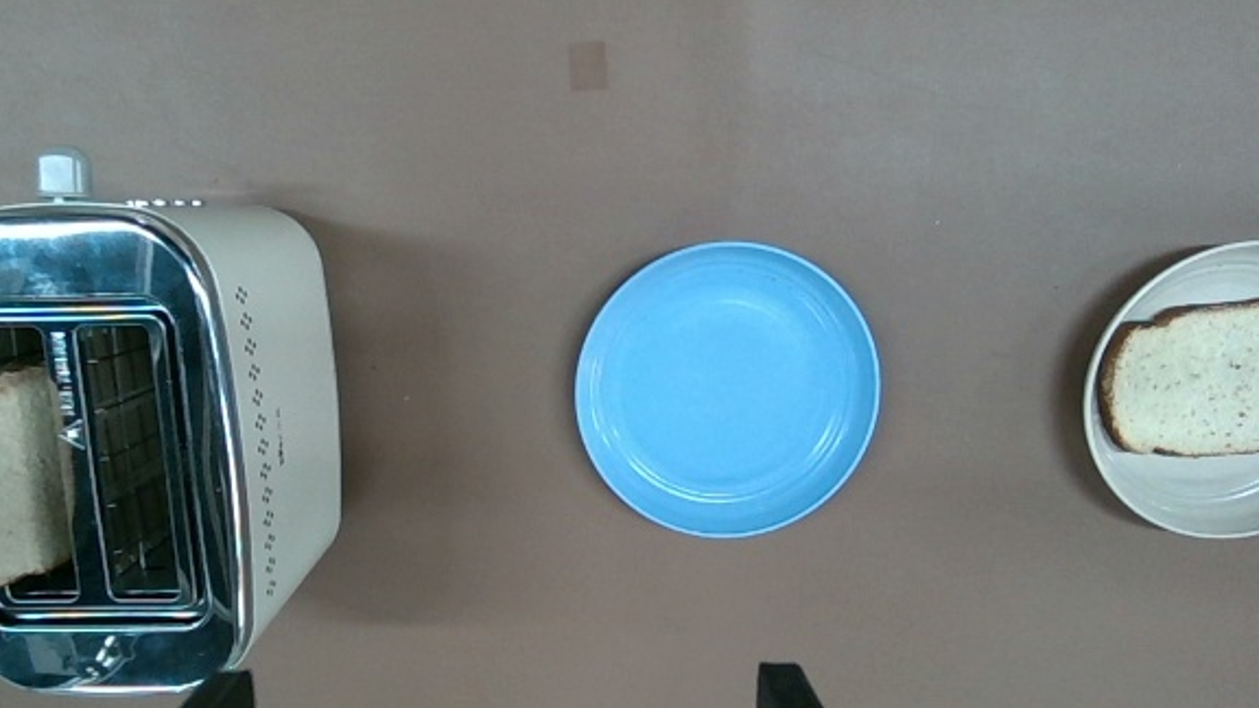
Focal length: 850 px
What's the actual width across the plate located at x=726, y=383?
It's about 198 mm across.
